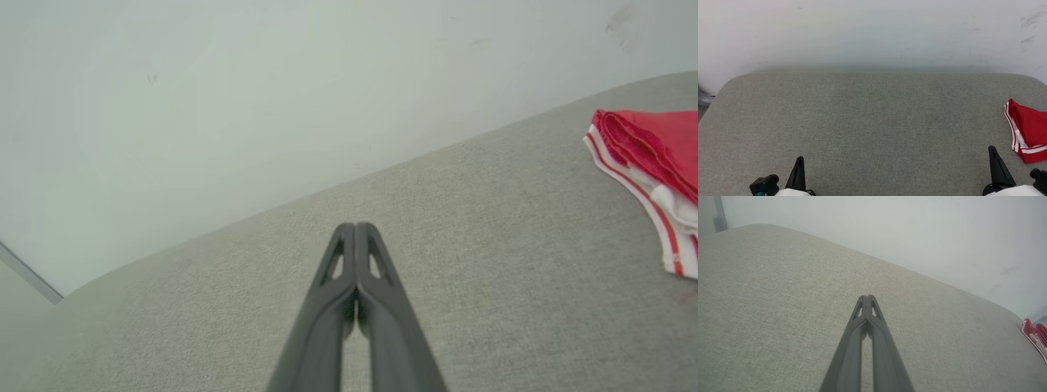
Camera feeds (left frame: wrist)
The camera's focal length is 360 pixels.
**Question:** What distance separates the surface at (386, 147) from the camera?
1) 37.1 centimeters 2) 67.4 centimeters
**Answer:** 2)

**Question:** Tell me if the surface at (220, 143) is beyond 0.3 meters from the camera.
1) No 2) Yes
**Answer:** 2)

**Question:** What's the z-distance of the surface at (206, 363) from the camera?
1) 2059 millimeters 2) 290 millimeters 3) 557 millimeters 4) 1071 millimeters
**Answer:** 2)

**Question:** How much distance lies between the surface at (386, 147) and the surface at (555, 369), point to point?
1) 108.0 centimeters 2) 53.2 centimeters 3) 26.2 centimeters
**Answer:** 2)

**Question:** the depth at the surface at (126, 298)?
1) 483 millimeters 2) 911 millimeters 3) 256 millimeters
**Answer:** 1)

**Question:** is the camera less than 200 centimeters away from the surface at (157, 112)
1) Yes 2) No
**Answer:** 1)

